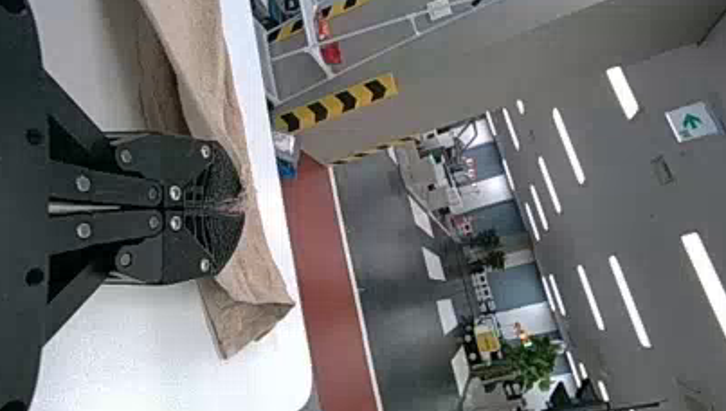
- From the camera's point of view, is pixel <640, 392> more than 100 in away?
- yep
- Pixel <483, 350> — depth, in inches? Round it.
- Looks like 309 in.
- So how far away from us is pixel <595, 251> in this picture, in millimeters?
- Approximately 6290 mm.
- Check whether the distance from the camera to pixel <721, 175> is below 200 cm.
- nope
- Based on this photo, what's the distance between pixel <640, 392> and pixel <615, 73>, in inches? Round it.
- About 208 in apart.
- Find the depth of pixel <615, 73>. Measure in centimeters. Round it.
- It's about 364 cm away.
